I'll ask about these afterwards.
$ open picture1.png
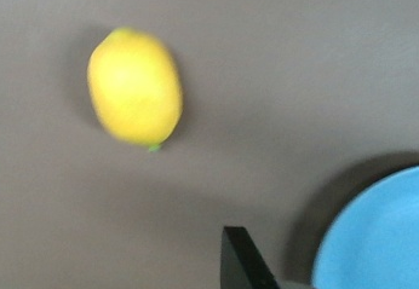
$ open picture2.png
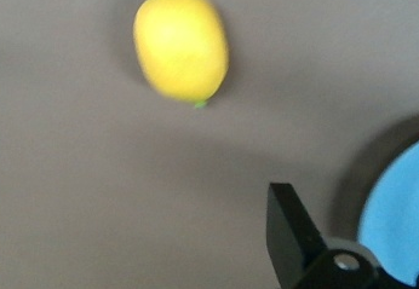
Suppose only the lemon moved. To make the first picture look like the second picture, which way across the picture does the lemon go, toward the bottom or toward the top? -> Toward the top.
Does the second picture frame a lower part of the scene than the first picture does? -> Yes.
